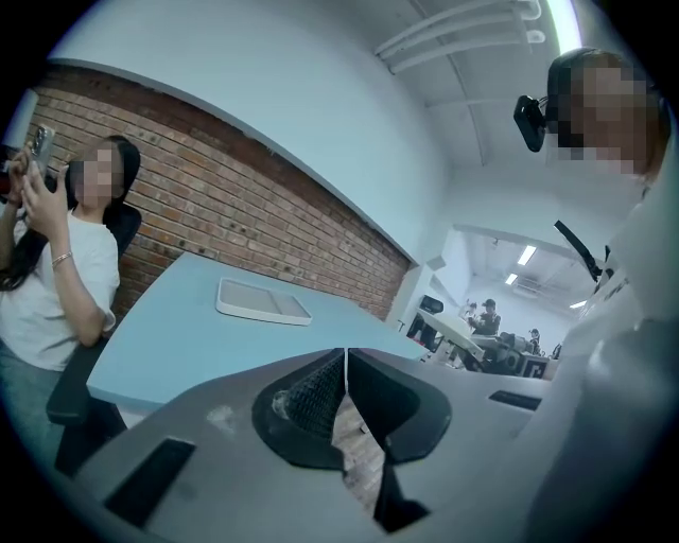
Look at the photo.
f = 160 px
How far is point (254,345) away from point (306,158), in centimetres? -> About 88.5 cm.
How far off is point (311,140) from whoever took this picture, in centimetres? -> About 72.7 cm.
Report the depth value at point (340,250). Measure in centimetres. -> About 125.4 cm.
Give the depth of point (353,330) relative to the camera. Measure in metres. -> About 0.714 m.
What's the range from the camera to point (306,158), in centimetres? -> About 75.0 cm.
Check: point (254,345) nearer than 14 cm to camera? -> No.
